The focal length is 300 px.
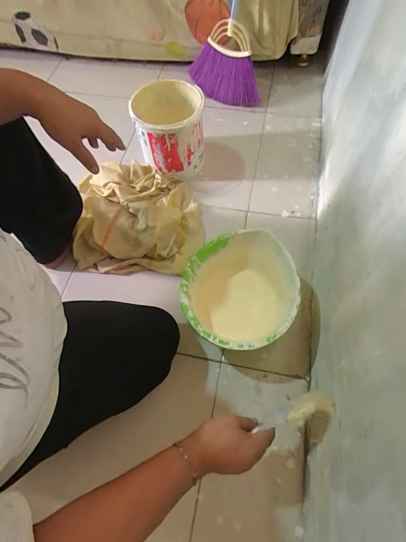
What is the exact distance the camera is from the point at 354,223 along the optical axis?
0.524 meters

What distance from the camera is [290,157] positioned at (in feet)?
3.063

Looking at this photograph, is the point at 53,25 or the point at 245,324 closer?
the point at 245,324

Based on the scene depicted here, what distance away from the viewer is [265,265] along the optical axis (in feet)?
2.125

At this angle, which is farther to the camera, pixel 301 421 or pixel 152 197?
pixel 152 197

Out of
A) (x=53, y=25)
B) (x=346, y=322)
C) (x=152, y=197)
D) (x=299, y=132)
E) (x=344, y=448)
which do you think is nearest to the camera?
(x=344, y=448)

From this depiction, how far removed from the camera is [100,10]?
110.3cm

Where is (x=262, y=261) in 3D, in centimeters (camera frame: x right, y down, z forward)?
(12.7, -2.1, 64.9)

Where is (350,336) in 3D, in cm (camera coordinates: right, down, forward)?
(22.7, 10.1, 46.7)

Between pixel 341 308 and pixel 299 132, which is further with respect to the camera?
pixel 299 132

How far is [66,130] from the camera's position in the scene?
1.380 feet

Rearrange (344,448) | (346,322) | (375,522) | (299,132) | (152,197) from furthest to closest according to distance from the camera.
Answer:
(299,132)
(152,197)
(346,322)
(344,448)
(375,522)

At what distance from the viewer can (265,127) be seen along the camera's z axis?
1049mm

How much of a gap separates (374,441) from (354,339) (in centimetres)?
14.2

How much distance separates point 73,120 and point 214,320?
1.503 ft

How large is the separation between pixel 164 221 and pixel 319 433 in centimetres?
55.4

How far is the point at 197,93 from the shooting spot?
81.0cm

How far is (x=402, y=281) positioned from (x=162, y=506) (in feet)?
1.228

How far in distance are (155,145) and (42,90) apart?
0.424 meters

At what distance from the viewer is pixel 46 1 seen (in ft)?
3.690

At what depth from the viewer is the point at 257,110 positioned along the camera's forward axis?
1039 millimetres

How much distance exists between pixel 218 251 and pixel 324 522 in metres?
0.483

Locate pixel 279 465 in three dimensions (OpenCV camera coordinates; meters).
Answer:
(0.141, 0.357, 0.558)
